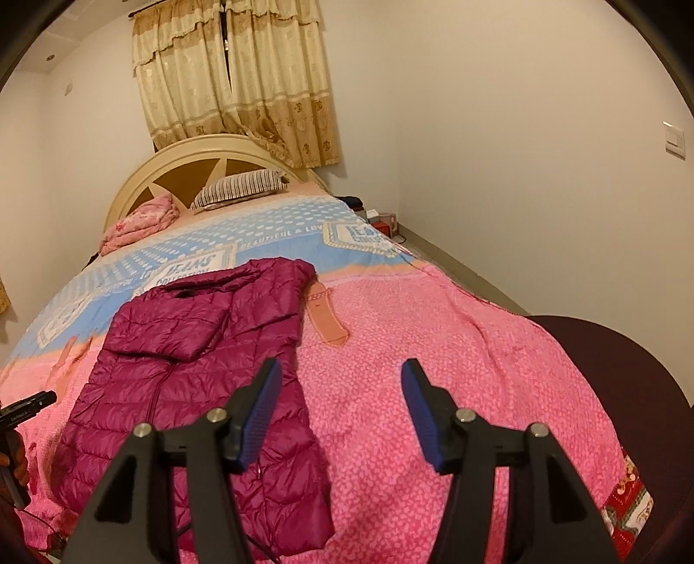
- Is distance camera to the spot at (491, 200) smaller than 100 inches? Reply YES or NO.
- YES
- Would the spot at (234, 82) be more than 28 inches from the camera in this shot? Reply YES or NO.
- YES
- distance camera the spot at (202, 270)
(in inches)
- As far as I can tell, the spot at (202, 270) is 27.2 inches from the camera.
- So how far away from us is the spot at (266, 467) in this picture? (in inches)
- The spot at (266, 467) sits 8.5 inches from the camera.
